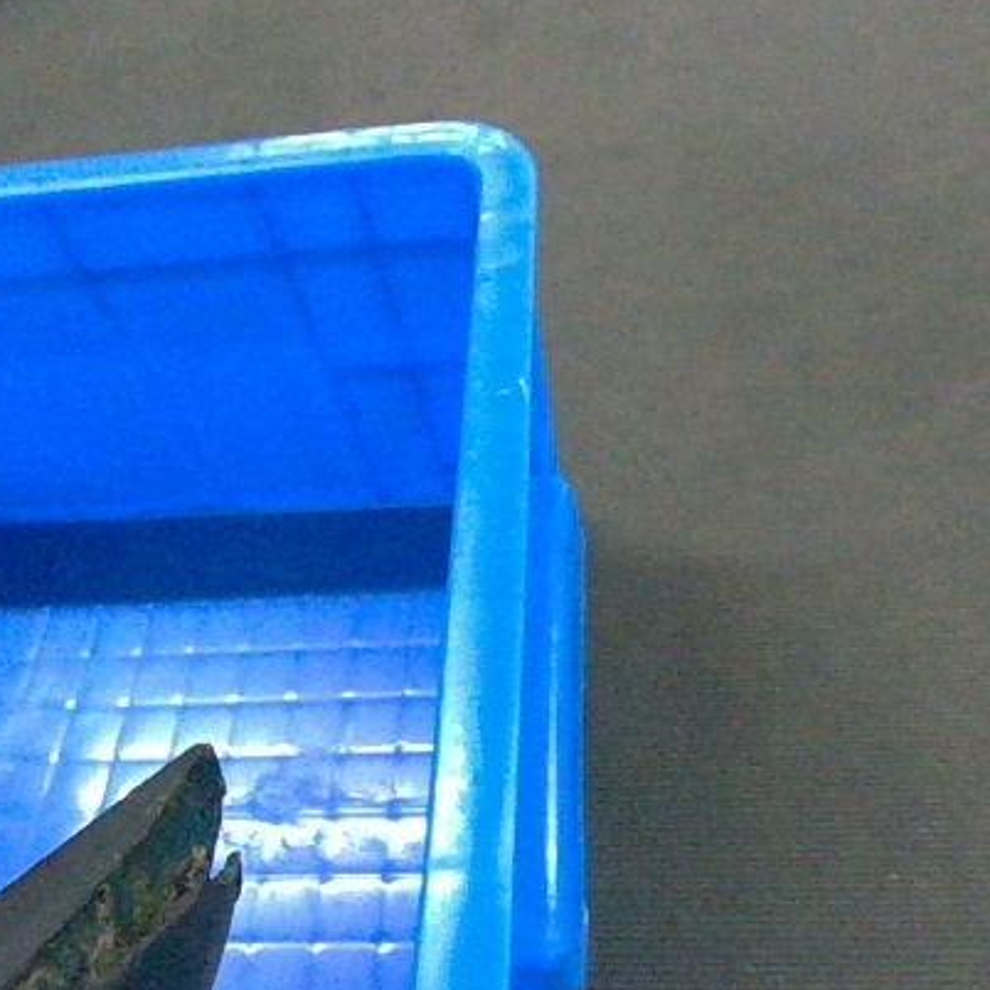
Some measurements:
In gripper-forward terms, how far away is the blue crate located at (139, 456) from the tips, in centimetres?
About 27.1 centimetres along the axis.
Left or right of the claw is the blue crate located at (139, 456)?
Pretty sure it's left.
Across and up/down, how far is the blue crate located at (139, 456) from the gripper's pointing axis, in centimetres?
Go 16.9 centimetres to the left and 9.1 centimetres down.
